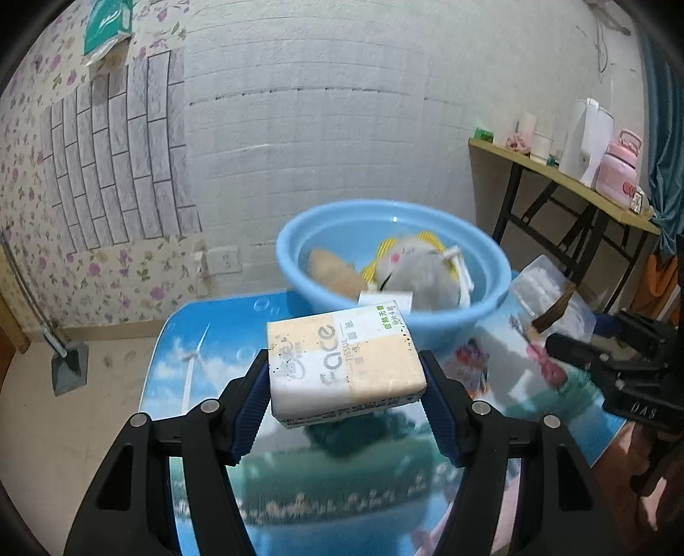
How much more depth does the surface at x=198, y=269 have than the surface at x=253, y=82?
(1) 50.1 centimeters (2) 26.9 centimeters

(2)

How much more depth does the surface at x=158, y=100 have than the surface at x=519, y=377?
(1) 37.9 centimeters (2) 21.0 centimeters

(2)

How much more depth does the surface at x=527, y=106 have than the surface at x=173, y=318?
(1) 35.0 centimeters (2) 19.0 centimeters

(1)

